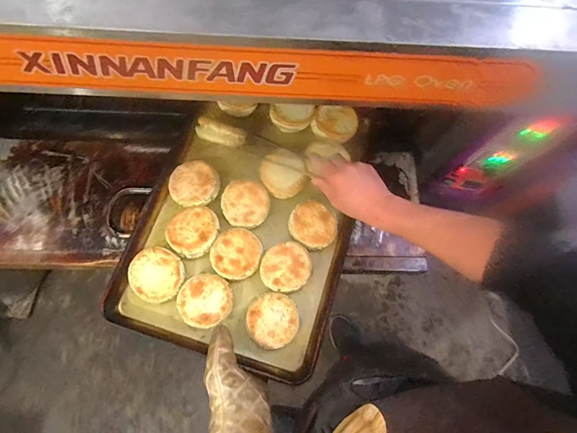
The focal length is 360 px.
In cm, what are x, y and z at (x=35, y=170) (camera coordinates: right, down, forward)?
(-55.1, -10.0, 78.5)

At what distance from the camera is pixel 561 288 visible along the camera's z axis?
0.452 metres

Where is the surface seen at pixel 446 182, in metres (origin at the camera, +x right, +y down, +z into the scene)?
(0.403, -0.085, 0.921)

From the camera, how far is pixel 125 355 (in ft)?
4.945

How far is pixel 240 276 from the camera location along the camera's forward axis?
690 mm

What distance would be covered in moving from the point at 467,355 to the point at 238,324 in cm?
130.3

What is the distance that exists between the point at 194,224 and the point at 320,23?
433mm

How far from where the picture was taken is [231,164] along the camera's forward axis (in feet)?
2.609

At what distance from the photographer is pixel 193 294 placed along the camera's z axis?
0.671 m

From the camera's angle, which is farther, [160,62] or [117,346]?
[117,346]

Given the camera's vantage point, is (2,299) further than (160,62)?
Yes

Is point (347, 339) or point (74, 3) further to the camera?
point (347, 339)

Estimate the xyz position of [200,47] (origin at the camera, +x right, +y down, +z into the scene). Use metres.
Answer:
(-0.104, -0.199, 0.424)

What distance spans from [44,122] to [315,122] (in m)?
0.629

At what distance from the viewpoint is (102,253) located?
2.388ft

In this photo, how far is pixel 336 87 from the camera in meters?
0.490

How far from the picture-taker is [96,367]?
1.482m

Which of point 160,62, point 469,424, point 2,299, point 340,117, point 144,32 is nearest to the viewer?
point 469,424

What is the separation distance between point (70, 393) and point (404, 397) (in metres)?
1.561

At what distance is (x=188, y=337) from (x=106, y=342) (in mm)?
1051

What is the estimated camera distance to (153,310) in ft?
2.287

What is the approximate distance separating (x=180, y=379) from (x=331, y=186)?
4.014 feet

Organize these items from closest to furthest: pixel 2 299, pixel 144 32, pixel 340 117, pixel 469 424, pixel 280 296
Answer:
pixel 469 424 < pixel 144 32 < pixel 280 296 < pixel 340 117 < pixel 2 299
